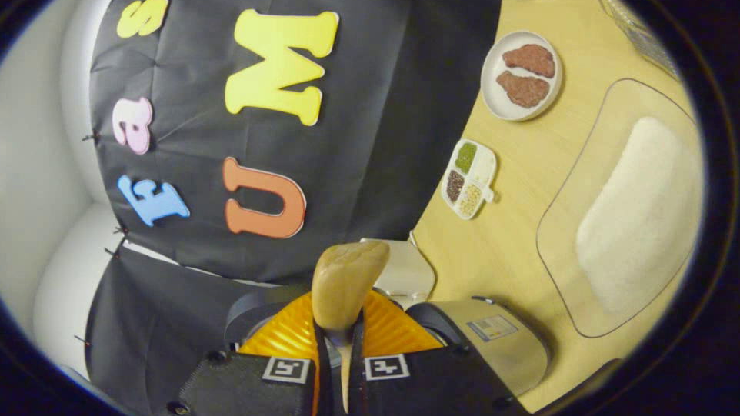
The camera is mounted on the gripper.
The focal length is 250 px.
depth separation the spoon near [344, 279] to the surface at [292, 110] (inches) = 19.4
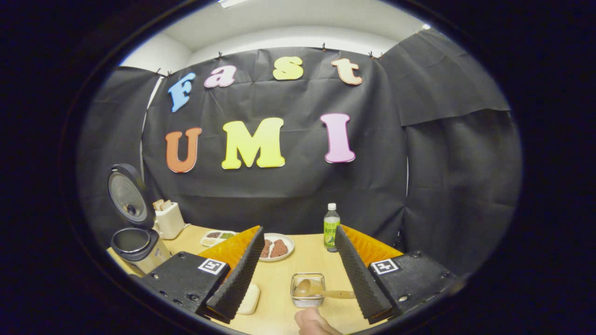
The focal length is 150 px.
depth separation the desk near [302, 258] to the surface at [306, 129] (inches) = 12.9
